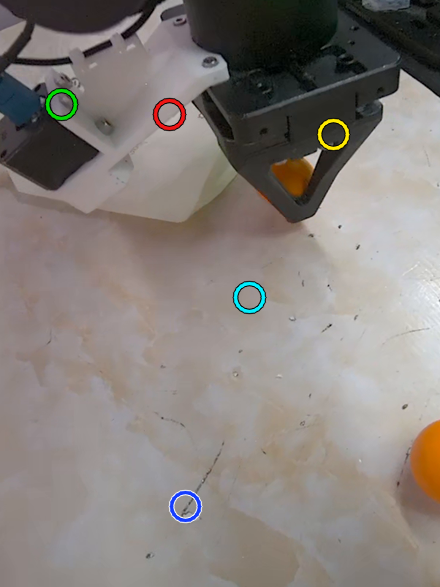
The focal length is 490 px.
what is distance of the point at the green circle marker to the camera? The estimated depth of the point at the green circle marker from the camera is 19.1 cm.
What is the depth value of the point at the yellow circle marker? From the look of it, the point at the yellow circle marker is 20.4 cm from the camera.
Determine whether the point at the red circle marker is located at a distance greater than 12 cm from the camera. yes
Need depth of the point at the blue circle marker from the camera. The camera depth at the point at the blue circle marker is 22.0 cm.
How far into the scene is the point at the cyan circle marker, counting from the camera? The distance from the camera to the point at the cyan circle marker is 26.7 cm.
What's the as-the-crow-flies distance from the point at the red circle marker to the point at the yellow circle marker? Straight-line distance, the point at the red circle marker to the point at the yellow circle marker: 6.5 cm.
